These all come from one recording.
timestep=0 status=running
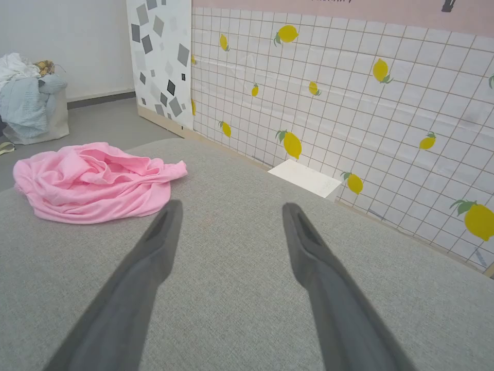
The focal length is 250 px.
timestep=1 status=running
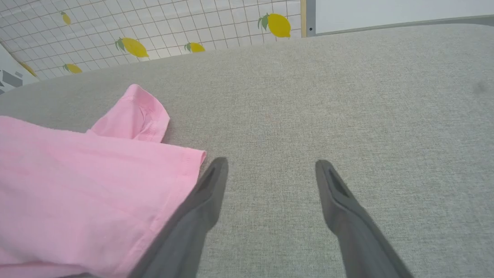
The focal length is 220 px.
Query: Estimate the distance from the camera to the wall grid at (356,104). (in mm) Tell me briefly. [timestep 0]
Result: Roughly 711 millimeters.
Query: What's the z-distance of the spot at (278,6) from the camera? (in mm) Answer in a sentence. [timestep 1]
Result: The spot at (278,6) sits about 684 millimeters away.
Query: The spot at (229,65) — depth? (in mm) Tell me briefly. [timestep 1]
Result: 329 millimeters from the camera.
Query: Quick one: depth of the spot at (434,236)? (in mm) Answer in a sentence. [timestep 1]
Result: Its depth is about 137 millimeters.
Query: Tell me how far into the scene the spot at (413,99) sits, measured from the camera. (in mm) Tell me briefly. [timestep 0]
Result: Roughly 630 millimeters from the viewpoint.
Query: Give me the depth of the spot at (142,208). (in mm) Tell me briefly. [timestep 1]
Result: Roughly 185 millimeters.
